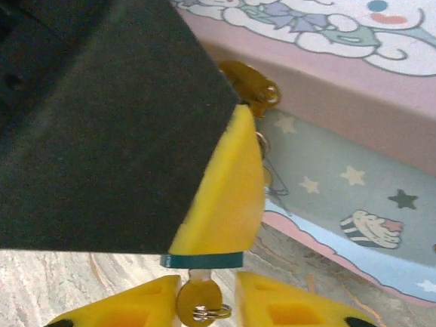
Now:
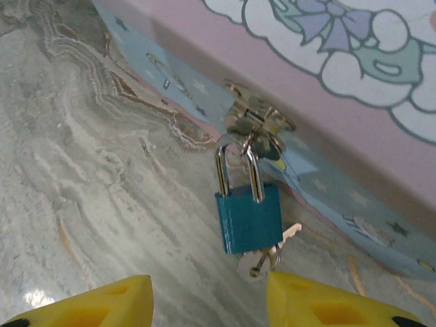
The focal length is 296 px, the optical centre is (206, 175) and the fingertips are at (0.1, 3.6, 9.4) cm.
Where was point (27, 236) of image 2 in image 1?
[68, 267]
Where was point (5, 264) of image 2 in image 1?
[53, 289]
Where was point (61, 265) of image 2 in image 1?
[92, 289]
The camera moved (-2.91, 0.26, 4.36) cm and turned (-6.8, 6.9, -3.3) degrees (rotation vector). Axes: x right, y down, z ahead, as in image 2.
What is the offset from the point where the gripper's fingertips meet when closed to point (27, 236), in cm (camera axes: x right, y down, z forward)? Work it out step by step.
Same point in image 1: (68, 267)
Lens distortion: small, but the point shifts too little to triangulate reliably
Estimated depth ~ 13.9 cm
Right of the camera = (x - centre x) * depth / focal length = (27 - 206) * 13.9 / 296 = -8.4 cm
Down from the camera = (y - centre y) * depth / focal length = (236 - 175) * 13.9 / 296 = 2.9 cm
From the fingertips = (right, down, depth) - fingertips = (-8.4, 2.9, 13.9) - (0.1, 3.6, 9.4) = (-8.5, -0.7, 4.5) cm
Between the fingers? no
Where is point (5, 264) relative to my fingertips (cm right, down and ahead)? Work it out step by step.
Same point in image 1: (53, 289)
Lens distortion: small
Without the rotation = (53, 289) rotated by (6.8, -6.9, 3.3) degrees = (6, 247)
Disparity in y = 247 - 264 = -17 px
Pixels from centre = 247 - 175 = 72 px
Depth = (focal length * move down - pixels from centre * move ahead) / disparity = (296 * 0.26 - 72 * 4.36) / (-17) = (76.96 - 313.92) / (-17) = -236.96 / (-17) = 13.9 cm
Right of the camera ~ -9.6 cm
Down from the camera ~ 4.3 cm
From the fingertips = (right, down, depth) - fingertips = (-9.6, 4.3, 13.9) - (0.1, 3.6, 9.4) = (-9.7, 0.7, 4.5) cm
Between the fingers? no
